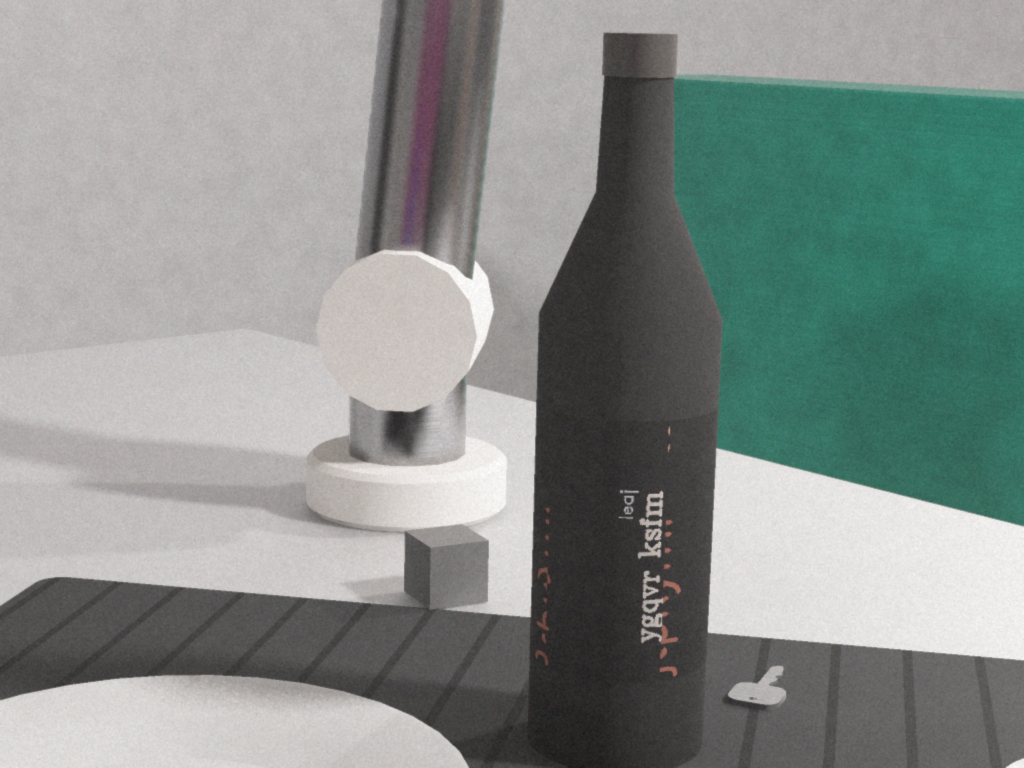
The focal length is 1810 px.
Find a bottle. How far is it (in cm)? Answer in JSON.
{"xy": [625, 450], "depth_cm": 72.1}
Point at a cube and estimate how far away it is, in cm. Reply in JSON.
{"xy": [446, 566], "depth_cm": 94.8}
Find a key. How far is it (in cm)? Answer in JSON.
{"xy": [760, 692], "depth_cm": 83.5}
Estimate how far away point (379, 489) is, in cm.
108.4
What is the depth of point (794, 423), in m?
2.813
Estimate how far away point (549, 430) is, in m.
0.738
